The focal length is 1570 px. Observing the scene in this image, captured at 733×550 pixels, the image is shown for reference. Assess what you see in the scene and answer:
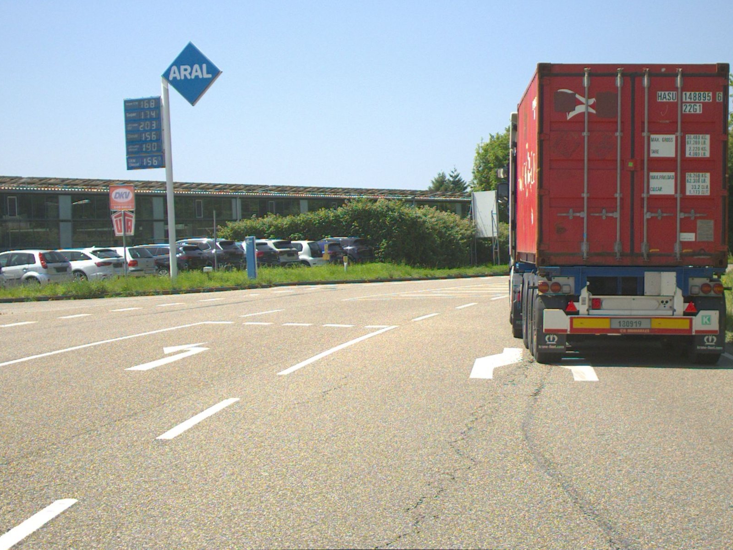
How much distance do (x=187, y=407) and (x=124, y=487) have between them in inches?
198

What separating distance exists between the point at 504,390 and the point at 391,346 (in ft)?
21.8

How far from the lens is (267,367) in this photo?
19.4 m

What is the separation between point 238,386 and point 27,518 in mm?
8318

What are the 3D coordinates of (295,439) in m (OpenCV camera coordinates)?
(-0.57, 1.30, 12.55)

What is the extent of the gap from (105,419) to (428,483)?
14.2 ft

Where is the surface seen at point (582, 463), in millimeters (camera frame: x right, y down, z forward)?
(1554, 1344, 11299)

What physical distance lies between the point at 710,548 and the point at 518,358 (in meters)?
13.7

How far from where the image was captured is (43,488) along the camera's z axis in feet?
32.6

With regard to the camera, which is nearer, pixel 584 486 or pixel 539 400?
pixel 584 486

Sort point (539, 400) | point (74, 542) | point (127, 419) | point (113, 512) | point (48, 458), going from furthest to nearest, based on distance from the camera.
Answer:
point (539, 400)
point (127, 419)
point (48, 458)
point (113, 512)
point (74, 542)

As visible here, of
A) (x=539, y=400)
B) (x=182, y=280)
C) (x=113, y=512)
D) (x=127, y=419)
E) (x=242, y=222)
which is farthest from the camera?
(x=242, y=222)

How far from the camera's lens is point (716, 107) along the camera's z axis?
63.6ft

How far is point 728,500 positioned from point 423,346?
47.4ft

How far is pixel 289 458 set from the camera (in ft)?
37.7

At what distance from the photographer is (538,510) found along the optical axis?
9260 millimetres

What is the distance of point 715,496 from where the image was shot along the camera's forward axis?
32.7 ft

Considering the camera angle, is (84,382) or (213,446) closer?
(213,446)

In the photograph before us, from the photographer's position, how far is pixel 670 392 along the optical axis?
677 inches

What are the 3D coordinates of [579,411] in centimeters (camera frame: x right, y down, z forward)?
(205, 130, 1507)

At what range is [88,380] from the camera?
57.2 ft

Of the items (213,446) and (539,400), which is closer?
(213,446)

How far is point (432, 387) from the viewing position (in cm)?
1731
